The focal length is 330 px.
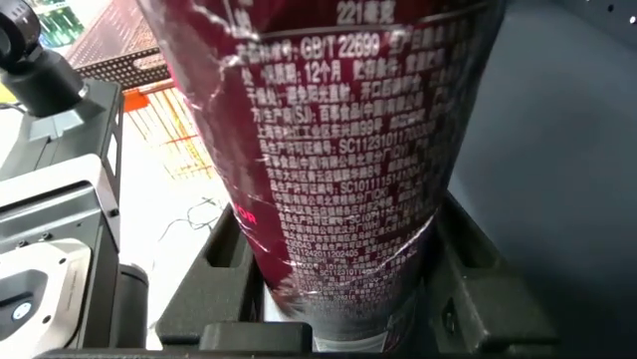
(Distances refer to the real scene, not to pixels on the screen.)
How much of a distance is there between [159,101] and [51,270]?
1.462 ft

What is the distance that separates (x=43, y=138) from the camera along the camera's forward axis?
457 mm

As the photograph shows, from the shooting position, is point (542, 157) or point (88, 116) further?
point (88, 116)

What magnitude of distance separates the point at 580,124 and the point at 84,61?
2.608 feet

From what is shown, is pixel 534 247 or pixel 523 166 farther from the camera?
pixel 523 166

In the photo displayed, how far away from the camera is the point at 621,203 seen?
17.8 cm

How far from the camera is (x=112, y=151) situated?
0.454 m

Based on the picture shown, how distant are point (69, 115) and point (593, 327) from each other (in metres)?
0.603

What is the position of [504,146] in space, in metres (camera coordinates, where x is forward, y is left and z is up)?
(0.217, -0.126, 0.022)

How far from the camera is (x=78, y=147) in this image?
435 millimetres

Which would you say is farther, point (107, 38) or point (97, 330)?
point (107, 38)

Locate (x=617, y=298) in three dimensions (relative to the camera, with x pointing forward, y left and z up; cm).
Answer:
(15.0, -14.0, -5.5)

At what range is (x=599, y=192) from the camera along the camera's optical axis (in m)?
0.184

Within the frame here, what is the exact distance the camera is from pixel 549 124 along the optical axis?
0.733ft

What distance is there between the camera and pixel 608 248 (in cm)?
16.4

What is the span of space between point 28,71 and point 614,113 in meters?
0.633

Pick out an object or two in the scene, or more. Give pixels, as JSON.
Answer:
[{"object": "can", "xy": [338, 149]}]

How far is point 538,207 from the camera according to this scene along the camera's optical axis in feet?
0.606
